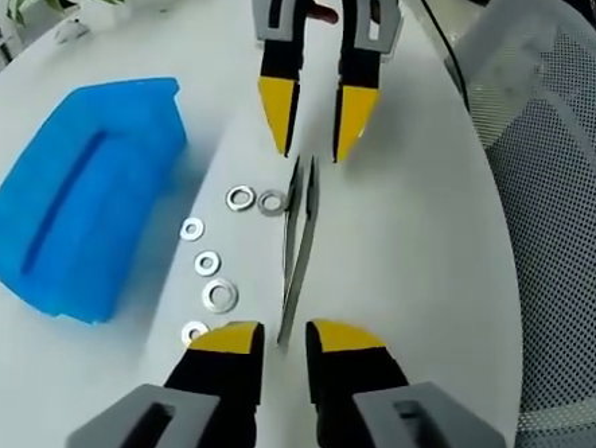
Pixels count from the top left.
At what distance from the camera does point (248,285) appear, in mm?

Looks like 151 millimeters.

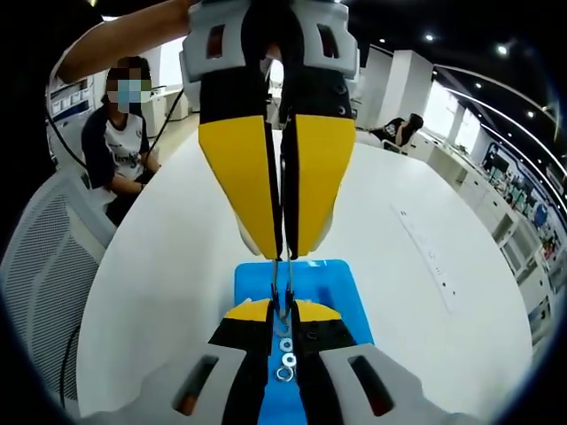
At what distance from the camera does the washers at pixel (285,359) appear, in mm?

Looks like 152 millimeters.

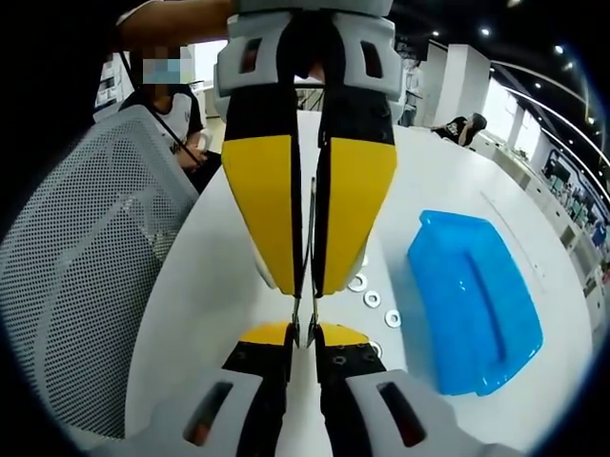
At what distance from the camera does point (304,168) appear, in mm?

Looks like 308 millimeters.

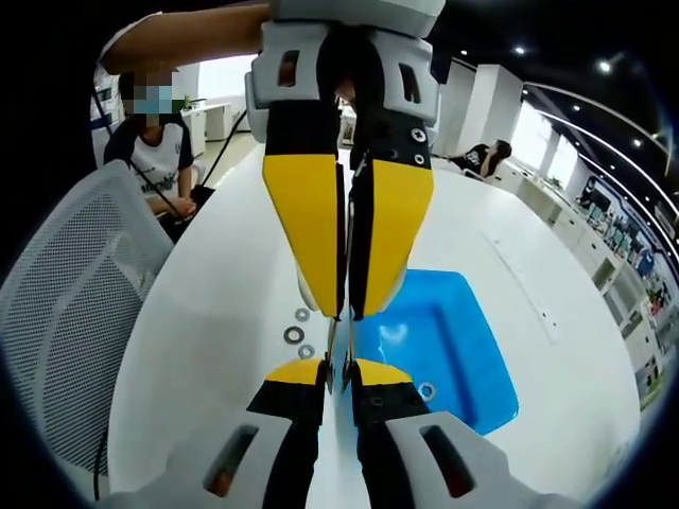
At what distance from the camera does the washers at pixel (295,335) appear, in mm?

Looks like 201 millimeters.

